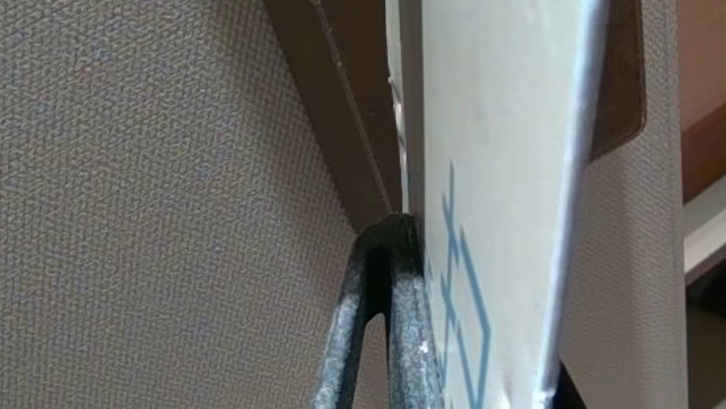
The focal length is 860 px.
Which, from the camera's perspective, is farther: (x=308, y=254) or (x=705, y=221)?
(x=705, y=221)

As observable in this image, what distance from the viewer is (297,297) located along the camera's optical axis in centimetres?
21.0

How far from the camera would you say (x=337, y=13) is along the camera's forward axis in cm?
15.1

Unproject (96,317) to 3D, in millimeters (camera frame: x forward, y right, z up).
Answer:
(185, -58, -25)

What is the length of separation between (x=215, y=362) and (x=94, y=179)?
0.197 feet

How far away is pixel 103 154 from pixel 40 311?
0.04 m

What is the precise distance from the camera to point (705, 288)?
3.669ft

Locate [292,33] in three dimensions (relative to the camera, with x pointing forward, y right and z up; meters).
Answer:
(0.165, -0.013, 0.032)

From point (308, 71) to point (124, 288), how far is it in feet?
0.20

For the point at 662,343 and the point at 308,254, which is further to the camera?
the point at 662,343

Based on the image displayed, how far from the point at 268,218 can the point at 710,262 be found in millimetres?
638

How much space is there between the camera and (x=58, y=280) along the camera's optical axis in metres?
0.18

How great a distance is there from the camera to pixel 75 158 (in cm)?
16.6

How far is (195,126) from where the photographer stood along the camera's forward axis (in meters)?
0.17

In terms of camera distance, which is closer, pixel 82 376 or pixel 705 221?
pixel 82 376

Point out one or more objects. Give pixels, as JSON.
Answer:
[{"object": "sign", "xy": [508, 57]}]

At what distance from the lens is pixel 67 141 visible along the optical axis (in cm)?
16.3

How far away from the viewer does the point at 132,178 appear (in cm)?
17.3
